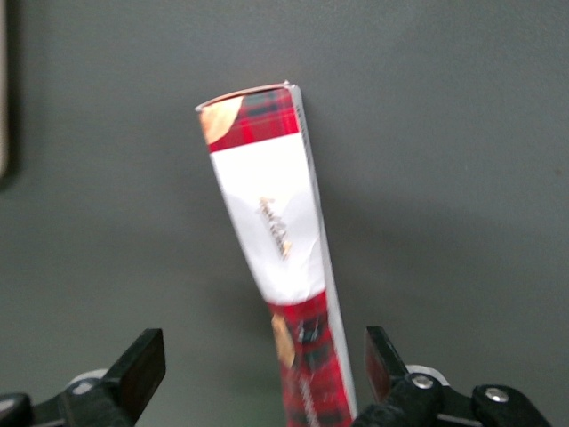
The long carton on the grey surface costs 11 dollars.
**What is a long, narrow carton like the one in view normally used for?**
Packaging a product

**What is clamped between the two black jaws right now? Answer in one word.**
Nothing

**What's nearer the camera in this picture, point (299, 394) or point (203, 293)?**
point (299, 394)

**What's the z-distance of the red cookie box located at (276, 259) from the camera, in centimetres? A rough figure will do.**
16 centimetres

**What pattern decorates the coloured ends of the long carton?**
The ends have a red tartan pattern with dark crossing bands.

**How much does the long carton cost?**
11 dollars

